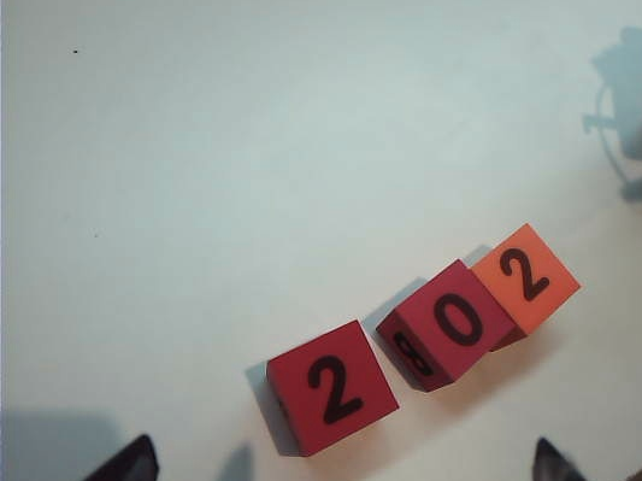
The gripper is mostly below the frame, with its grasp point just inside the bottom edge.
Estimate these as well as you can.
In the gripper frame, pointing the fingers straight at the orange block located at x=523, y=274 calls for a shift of 81 millimetres right and 92 millimetres down.
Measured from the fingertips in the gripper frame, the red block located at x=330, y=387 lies 25 millimetres left, 118 millimetres down and 138 millimetres forward.
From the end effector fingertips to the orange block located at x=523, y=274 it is 236 millimetres.
